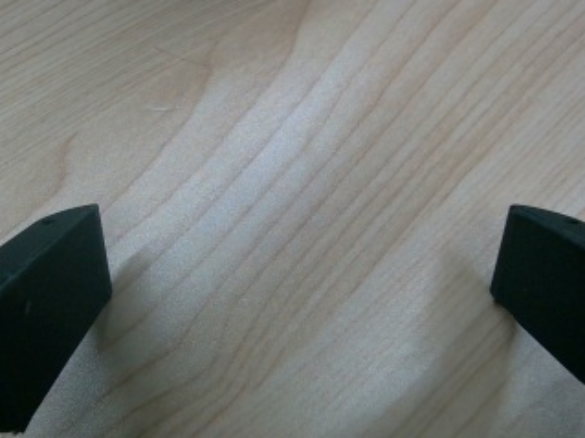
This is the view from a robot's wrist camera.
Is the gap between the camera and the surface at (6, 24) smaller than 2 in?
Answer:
No.
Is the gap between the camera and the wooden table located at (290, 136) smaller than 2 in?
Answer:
No.
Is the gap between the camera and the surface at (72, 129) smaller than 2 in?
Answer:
No.
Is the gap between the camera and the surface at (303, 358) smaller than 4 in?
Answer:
Yes.
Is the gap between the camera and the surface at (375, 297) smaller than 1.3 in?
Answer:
No.
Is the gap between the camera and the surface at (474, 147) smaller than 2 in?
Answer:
No.
